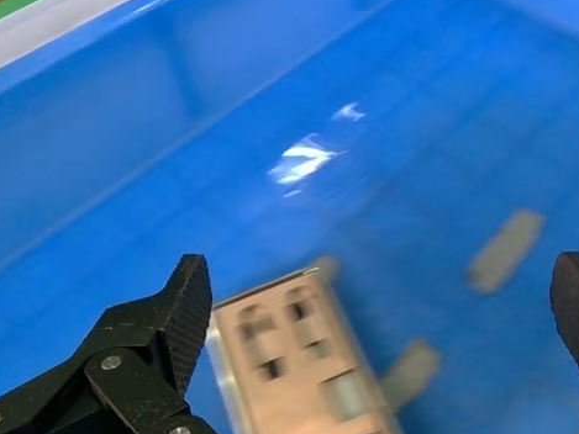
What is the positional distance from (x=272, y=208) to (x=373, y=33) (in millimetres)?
146

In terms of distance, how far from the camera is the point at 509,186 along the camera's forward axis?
0.831ft

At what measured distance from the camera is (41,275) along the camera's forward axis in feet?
0.89

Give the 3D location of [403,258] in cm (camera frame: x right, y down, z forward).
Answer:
(5.2, 1.9, 24.1)

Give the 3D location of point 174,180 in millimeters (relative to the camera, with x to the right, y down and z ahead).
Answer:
(-60, -19, 293)

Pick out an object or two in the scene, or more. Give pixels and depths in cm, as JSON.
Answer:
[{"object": "plate", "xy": [311, 390], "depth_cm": 20.0}]

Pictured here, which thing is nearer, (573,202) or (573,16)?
(573,202)

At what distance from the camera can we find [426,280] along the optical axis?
231mm

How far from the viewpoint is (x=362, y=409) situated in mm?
191

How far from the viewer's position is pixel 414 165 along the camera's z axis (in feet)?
0.89

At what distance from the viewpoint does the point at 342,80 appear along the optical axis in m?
0.32

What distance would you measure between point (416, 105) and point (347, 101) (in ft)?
0.13

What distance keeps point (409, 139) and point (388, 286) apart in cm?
9.0

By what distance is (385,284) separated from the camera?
9.22 inches

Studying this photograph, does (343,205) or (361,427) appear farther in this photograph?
(343,205)

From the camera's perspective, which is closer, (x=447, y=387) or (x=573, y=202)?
(x=447, y=387)

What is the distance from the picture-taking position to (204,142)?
30.8cm

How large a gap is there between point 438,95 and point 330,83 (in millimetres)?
64
